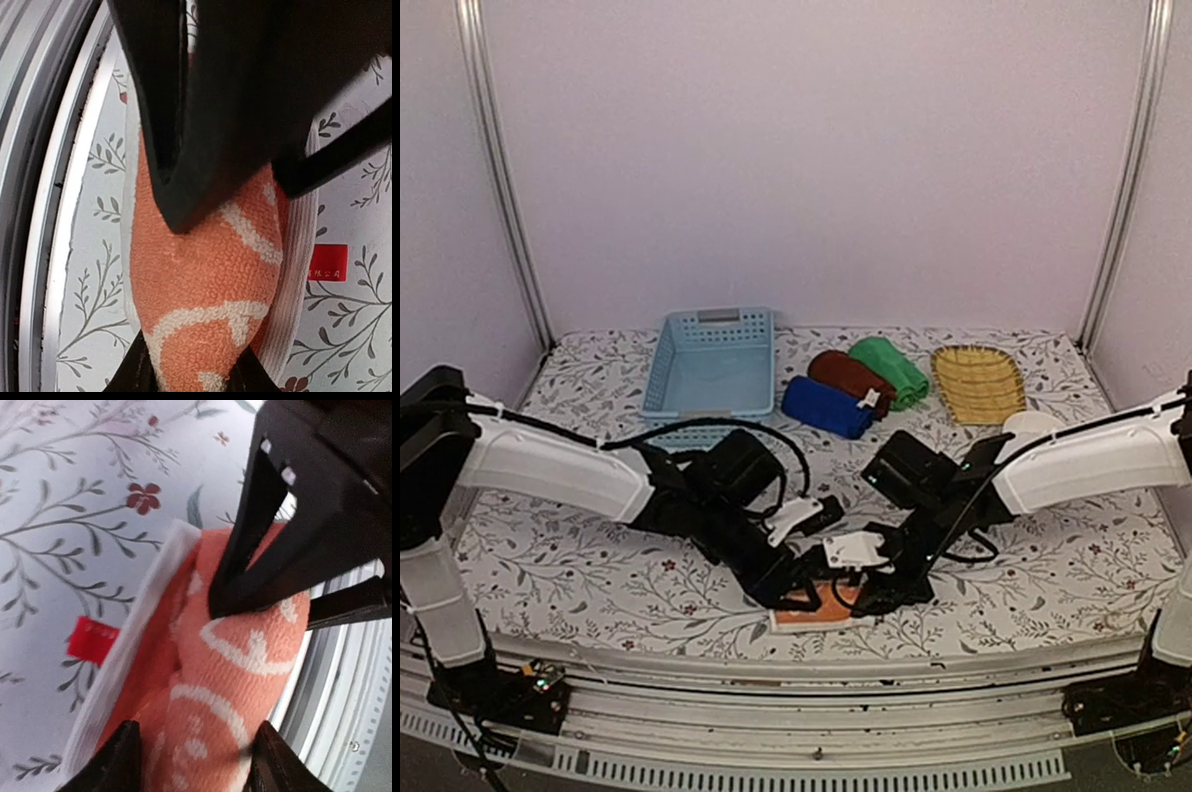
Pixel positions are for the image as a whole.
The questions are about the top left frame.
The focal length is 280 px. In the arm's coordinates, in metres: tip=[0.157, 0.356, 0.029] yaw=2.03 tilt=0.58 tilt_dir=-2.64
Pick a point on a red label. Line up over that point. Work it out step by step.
Red label: pixel (325, 262)
Going straight down, the gripper lands at: (191, 318)
Offset right in the picture ≈ 0.063 m
Offset up in the picture ≈ 0.022 m
Picture right, in the arm's axes = (cos(yaw), sin(yaw)) = (cos(2.03), sin(2.03)) = (-0.443, 0.896)
Picture up, in the arm's axes = (-sin(yaw), cos(yaw)) = (-0.896, -0.443)
Move = offset right × picture right + offset up × picture up = 0.063 × (-0.443, 0.896) + 0.022 × (-0.896, -0.443) = (-0.048, 0.047) m
New position = tip + move = (0.157, 0.356) + (-0.048, 0.047) = (0.109, 0.403) m
Distance to move = √((-0.048)² + 0.047²) = 0.067 m
Lined up before moving (within 0.02 m)? 0.067 ≥ 0.02, so no
